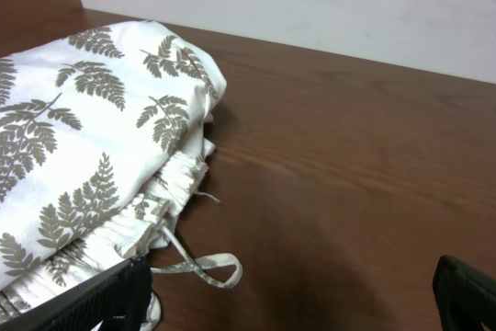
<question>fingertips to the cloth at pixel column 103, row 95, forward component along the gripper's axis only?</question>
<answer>17cm</answer>
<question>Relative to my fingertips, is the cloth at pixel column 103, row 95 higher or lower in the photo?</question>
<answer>higher</answer>
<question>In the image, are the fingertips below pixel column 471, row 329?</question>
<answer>no</answer>
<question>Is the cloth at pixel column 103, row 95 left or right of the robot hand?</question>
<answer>left</answer>
